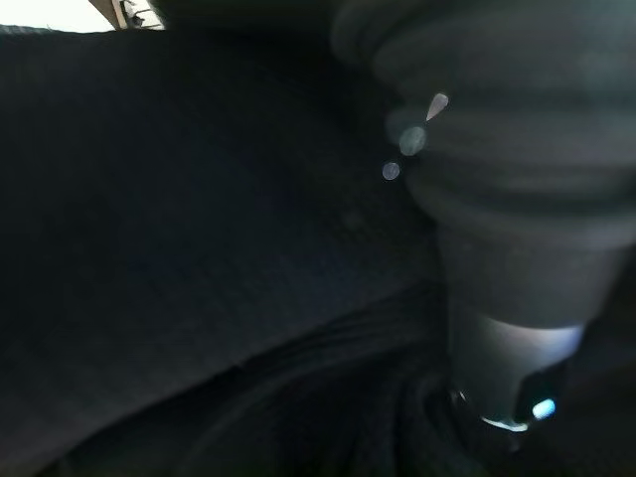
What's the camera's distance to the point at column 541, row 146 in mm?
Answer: 84
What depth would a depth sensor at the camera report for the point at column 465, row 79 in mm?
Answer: 84
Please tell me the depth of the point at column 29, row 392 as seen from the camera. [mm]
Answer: 85
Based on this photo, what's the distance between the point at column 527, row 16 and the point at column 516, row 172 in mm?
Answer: 44
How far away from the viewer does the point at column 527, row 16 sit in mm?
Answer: 77
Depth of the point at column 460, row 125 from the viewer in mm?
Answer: 77
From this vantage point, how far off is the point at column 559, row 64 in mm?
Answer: 78
